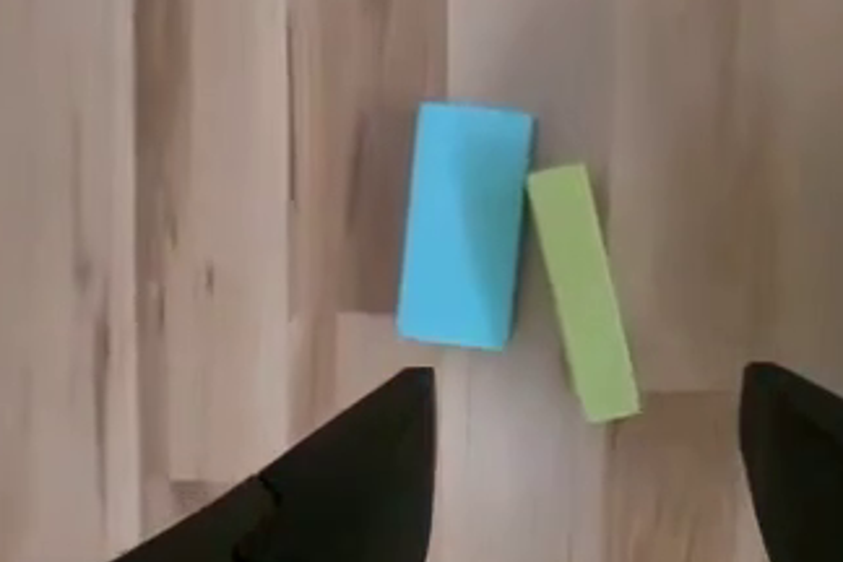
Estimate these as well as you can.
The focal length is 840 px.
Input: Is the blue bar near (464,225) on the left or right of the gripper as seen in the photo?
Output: Left, that's it.
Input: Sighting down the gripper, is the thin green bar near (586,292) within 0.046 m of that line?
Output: yes
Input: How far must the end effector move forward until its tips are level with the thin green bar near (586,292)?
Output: About 0.089 m along the axis.
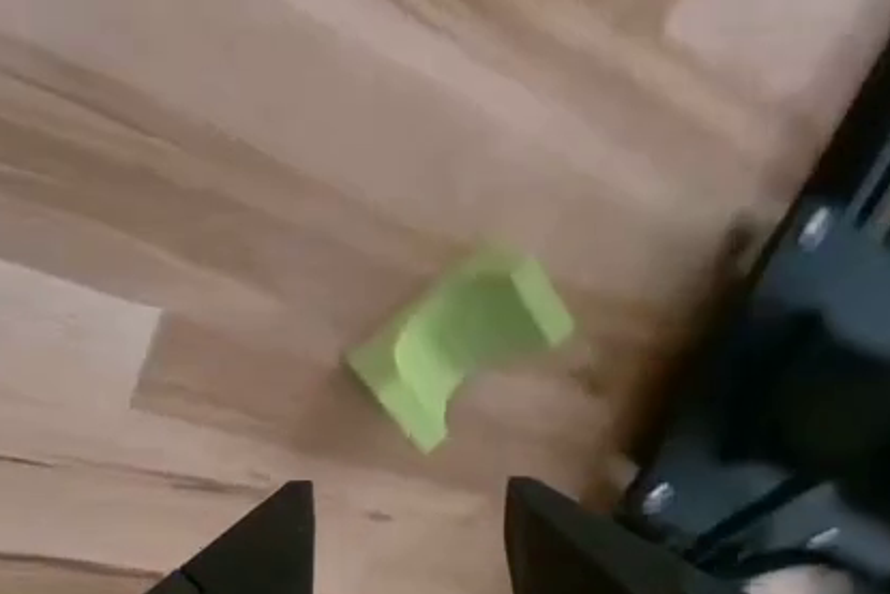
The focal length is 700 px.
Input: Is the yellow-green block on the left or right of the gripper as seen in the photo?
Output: Right, that's it.
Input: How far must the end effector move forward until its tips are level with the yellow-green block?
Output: About 0.116 m along the axis.
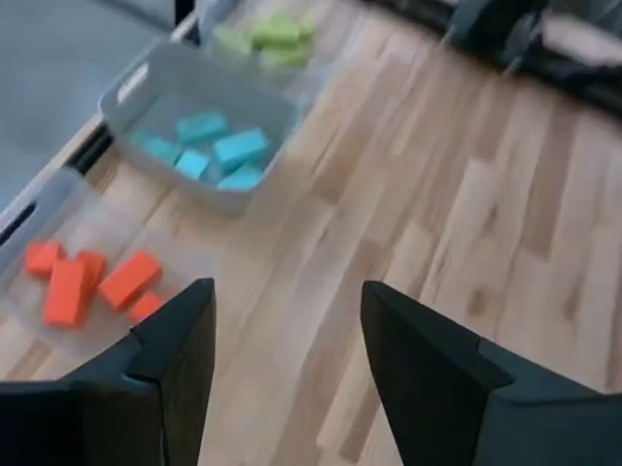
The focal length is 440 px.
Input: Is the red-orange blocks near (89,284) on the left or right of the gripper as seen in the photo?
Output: Left, that's it.
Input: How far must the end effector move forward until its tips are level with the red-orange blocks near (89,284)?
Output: About 0.298 m along the axis.
